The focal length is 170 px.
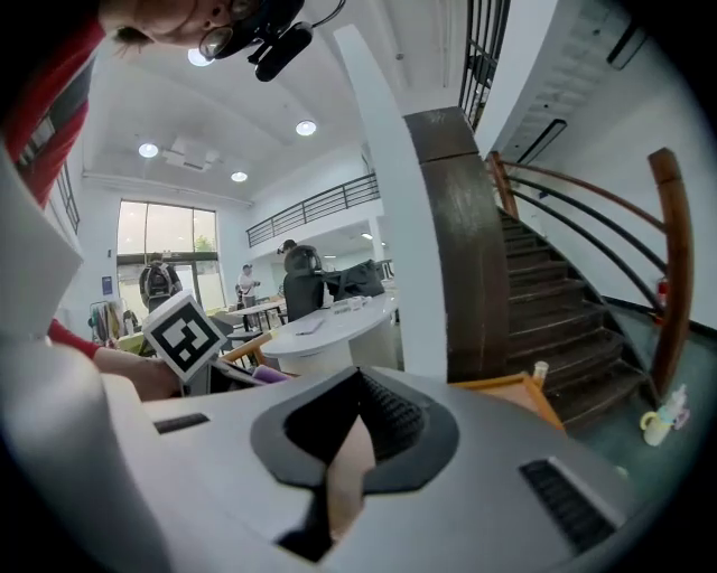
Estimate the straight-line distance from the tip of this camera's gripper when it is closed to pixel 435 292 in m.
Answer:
0.288

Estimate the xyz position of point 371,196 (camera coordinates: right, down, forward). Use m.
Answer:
(0.350, -2.444, 4.372)

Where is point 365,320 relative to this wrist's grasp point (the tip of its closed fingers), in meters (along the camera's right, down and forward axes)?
(0.033, 0.082, 0.514)

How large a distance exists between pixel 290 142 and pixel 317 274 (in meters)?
5.591

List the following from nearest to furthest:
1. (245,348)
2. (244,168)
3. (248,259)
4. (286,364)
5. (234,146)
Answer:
(245,348)
(286,364)
(234,146)
(244,168)
(248,259)

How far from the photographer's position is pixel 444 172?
0.294 m

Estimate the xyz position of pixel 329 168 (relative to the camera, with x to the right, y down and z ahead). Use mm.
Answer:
(-896, -3619, 4633)

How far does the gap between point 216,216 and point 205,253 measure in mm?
1362

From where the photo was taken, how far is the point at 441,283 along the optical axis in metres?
0.331

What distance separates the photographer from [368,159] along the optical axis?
439.7cm

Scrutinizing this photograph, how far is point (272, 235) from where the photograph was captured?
541.9cm

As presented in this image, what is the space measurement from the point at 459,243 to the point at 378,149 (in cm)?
28.4

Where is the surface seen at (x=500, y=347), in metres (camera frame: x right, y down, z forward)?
(0.314, 0.140, 0.299)

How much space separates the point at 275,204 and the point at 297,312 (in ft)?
19.658

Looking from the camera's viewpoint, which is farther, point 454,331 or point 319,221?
point 319,221

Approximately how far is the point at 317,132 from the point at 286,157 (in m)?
1.331

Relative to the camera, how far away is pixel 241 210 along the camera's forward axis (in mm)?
5454

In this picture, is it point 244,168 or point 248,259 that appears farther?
point 248,259

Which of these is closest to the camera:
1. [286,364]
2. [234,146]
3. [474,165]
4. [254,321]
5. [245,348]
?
[474,165]

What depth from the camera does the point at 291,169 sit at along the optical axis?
504.2 centimetres

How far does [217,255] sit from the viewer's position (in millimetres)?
4694

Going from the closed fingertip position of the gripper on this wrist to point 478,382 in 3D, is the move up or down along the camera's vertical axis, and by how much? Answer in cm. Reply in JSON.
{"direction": "down", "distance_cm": 14.1}

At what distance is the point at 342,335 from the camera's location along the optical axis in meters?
0.511

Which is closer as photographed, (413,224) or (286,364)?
(413,224)

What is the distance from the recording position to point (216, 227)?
4.630 metres

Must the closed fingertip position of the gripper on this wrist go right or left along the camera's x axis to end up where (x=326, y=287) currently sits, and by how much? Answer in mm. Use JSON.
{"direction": "left", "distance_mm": 214}

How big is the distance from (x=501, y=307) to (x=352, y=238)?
5306 millimetres
